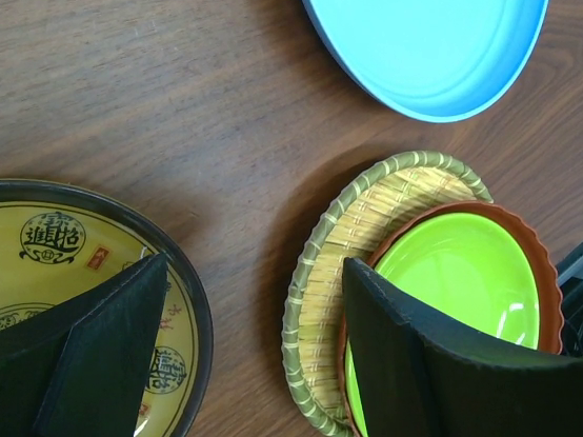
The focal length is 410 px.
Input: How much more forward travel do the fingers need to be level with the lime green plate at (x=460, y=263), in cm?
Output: approximately 5.6 cm
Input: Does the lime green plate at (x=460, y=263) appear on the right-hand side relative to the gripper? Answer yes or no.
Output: yes
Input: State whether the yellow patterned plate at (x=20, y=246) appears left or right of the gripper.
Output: left
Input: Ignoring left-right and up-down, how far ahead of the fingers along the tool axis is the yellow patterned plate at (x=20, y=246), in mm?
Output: approximately 9 mm
